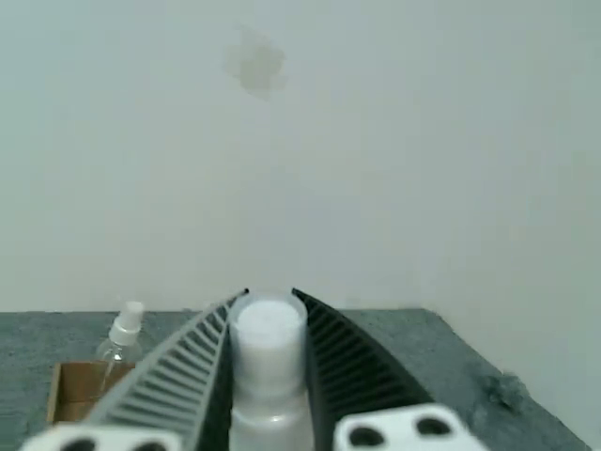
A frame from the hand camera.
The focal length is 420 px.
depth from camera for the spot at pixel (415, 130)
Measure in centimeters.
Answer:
~65.9 cm
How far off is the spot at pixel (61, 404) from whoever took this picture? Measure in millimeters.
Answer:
~378 mm
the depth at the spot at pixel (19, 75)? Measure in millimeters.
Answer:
~428 mm
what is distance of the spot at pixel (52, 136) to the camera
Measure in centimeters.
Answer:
~46.9 cm
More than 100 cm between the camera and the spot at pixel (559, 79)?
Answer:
no
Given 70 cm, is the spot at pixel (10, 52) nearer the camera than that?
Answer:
yes
